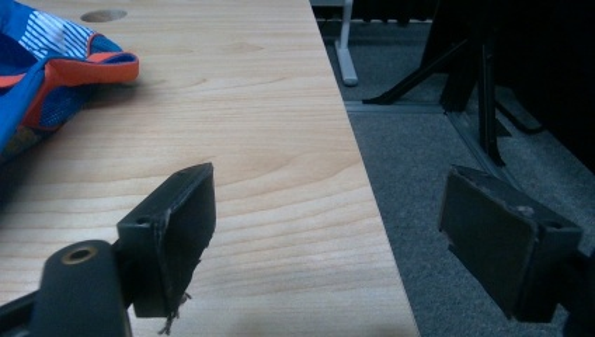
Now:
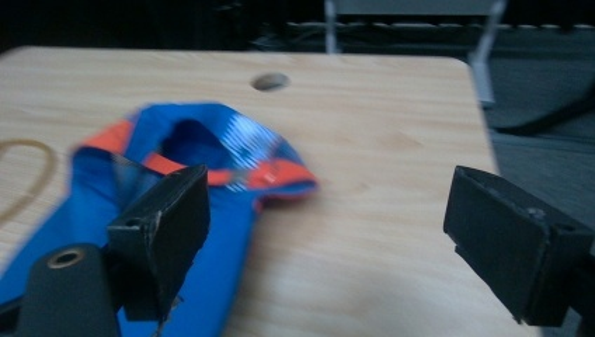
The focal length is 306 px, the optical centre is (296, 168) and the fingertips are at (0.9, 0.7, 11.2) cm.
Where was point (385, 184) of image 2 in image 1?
[226, 77]
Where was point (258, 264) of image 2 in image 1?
[72, 154]
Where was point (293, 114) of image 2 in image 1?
[131, 37]
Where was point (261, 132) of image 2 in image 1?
[74, 29]
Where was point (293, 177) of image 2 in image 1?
[108, 56]
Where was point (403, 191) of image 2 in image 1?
[244, 79]
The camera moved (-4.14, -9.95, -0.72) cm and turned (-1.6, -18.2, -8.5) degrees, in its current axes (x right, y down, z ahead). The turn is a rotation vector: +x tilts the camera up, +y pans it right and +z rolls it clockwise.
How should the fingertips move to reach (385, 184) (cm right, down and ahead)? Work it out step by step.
Match in image 1: (226, 77)
Lens distortion: small
Corrected for the turn = (226, 77) rotated by (1.6, 18.2, 8.5) degrees = (339, 67)
Parallax in y = 67 − 184 = -117 px
Pixels from centre = 67 − 168 = -101 px
Depth = (focal length × move down − pixels from centre × move ahead) / parallax = (306 × (-9.95) − (-101) × (-0.72)) / (-117) = (-3044.7 − 72.72) / (-117) = -3117.42 / (-117) = 26.6 cm
Right of the camera = (x − centre x) × depth / focal length = (385 − 296) × 26.6 / 306 = 7.7 cm
Down from the camera = (y − centre y) × depth / focal length = (184 − 168) × 26.6 / 306 = 1.4 cm
From the fingertips = (right, down, depth) − fingertips = (7.7, 1.4, 26.6) − (0.9, 0.7, 11.2) = (6.8, 0.7, 15.4) cm
Between the fingers? no
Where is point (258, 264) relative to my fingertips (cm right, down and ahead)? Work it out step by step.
Match in image 1: (72, 154)
Lens distortion: small
Corrected for the turn = (72, 154) rotated by (1.6, 18.2, 8.5) degrees = (200, 127)
Parallax in y = 127 − 264 = -137 px
Pixels from centre = 127 − 168 = -41 px
Depth = (focal length × move down − pixels from centre × move ahead) / parallax = (306 × (-9.95) − (-41) × (-0.72)) / (-137) = (-3044.7 − 29.52) / (-137) = -3074.22 / (-137) = 22.4 cm
Right of the camera = (x − centre x) × depth / focal length = (258 − 296) × 22.4 / 306 = -2.8 cm
Down from the camera = (y − centre y) × depth / focal length = (264 − 168) × 22.4 / 306 = 7.0 cm
From the fingertips = (right, down, depth) − fingertips = (-2.8, 7.0, 22.4) − (0.9, 0.7, 11.2) = (-3.7, 6.3, 11.2) cm
Between the fingers? no
